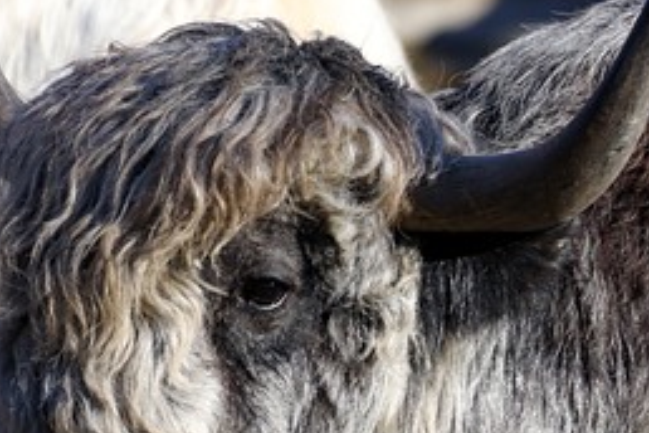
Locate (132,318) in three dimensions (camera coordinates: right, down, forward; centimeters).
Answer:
(-25, 13, 686)

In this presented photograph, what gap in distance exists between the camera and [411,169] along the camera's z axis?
7089 millimetres

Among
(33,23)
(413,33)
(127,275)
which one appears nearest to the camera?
(127,275)

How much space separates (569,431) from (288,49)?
2.23ft

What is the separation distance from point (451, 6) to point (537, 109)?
26718mm

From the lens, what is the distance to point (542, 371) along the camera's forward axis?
7375mm

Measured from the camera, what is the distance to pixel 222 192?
6852 millimetres

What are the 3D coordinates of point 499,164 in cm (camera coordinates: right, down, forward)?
(23, -7, 694)

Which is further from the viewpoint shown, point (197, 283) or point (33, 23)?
point (33, 23)

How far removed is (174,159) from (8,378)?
0.42 metres

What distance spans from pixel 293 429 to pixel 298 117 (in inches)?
16.8

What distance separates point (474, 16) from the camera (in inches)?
1328

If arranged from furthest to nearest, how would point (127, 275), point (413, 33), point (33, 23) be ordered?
point (413, 33)
point (33, 23)
point (127, 275)

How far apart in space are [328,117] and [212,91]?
174 millimetres

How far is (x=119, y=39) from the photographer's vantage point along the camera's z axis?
1085 cm

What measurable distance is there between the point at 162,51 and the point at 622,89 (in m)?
0.92

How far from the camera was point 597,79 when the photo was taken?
7770 millimetres

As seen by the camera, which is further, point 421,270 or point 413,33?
point 413,33

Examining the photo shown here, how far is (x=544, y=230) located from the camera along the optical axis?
23.3 feet

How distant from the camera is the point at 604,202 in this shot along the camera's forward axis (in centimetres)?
746

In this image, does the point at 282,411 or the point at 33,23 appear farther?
the point at 33,23

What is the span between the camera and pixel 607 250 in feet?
24.3

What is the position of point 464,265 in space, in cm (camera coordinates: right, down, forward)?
(19, 7, 724)
